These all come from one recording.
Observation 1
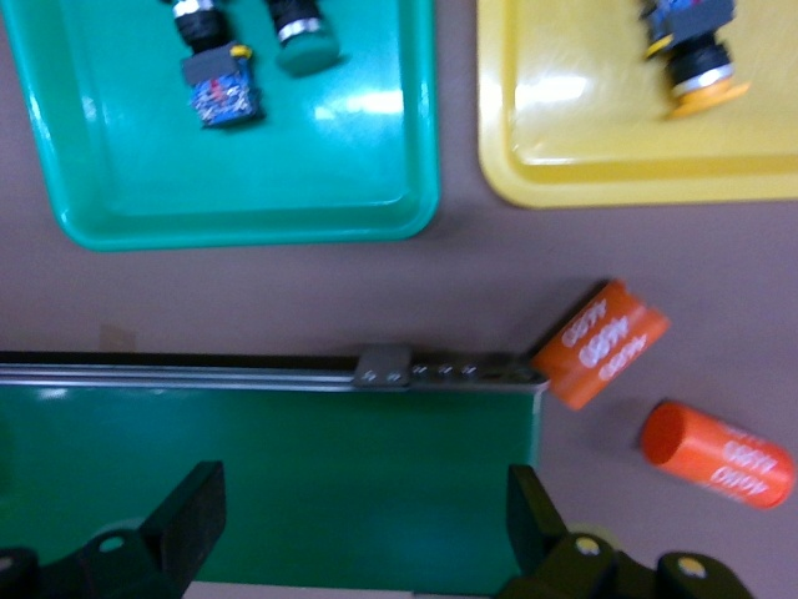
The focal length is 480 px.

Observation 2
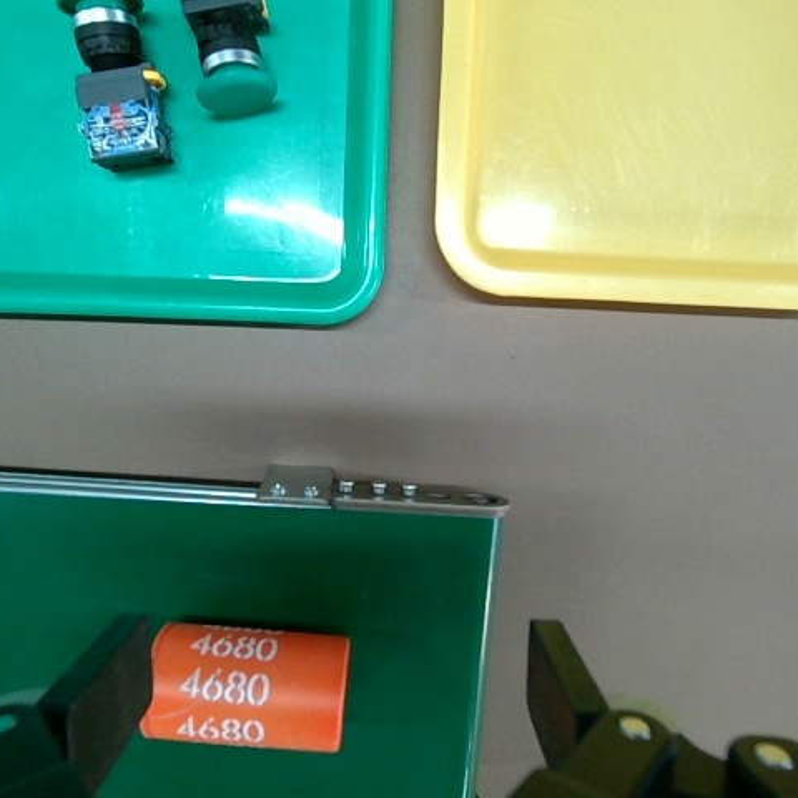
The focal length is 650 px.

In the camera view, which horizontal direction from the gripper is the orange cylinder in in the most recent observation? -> left
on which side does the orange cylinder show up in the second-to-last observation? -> right
